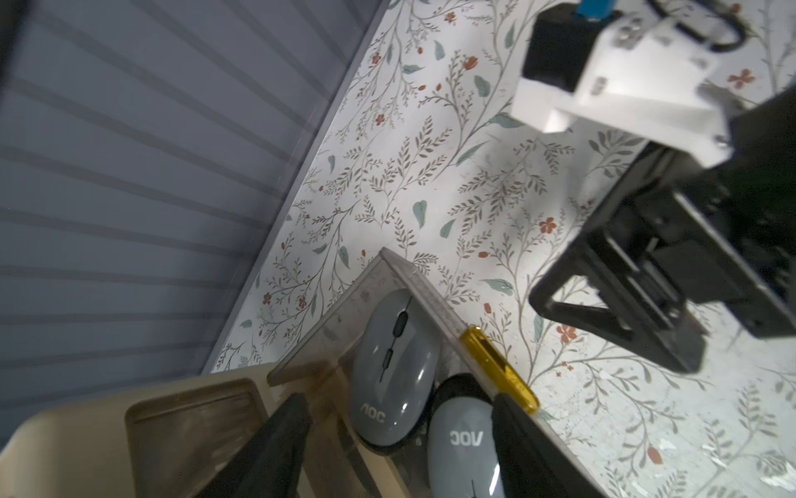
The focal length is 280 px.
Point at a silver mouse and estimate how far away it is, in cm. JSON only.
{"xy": [396, 358], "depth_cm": 18.8}
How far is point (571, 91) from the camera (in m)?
0.128
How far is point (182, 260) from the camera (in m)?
0.399
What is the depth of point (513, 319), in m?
0.263
